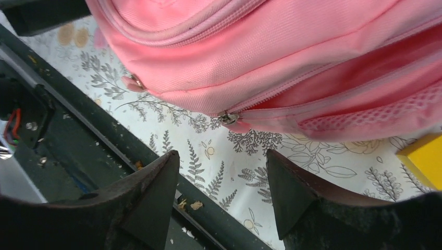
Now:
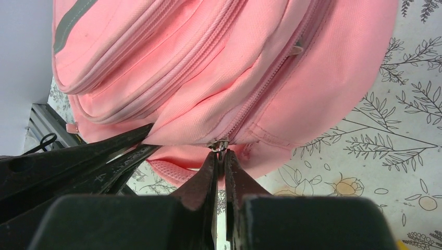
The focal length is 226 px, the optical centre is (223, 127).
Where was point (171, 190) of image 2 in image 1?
[159, 105]
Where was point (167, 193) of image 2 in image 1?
[153, 109]
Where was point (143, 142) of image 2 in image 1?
out of view
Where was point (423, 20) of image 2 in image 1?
out of view
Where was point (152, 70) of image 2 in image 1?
out of view
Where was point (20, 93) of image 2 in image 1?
out of view
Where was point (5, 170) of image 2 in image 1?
moved
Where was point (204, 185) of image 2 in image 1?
on the gripper
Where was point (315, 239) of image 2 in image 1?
on the gripper
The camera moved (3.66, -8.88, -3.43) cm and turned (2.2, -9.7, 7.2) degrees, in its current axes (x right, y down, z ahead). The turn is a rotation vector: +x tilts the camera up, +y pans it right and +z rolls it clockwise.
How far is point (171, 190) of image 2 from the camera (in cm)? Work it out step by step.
Match in image 1: (159, 105)
Lens distortion: small
Without the rotation = (159, 105) rotated by (-2.2, 9.7, -7.2) degrees = (197, 120)
Parallax in y = 120 - 190 = -70 px
Pixels from centre = 120 - 127 = -7 px
Depth = (focal length * move down - pixels from centre * move ahead) / parallax = (226 * (-8.88) - (-7) * (-3.43)) / (-70) = (-2006.88 - 24.01) / (-70) = -2030.89 / (-70) = 29.0 cm
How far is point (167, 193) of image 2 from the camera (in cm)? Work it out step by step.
Match in image 1: (153, 109)
Lens distortion: small
Without the rotation = (153, 109) rotated by (-2.2, 9.7, -7.2) degrees = (192, 124)
Parallax in y = 124 - 193 = -69 px
Pixels from centre = 124 - 127 = -3 px
Depth = (focal length * move down - pixels from centre * move ahead) / parallax = (226 * (-8.88) - (-3) * (-3.43)) / (-69) = (-2006.88 - 10.29) / (-69) = -2017.17 / (-69) = 29.2 cm
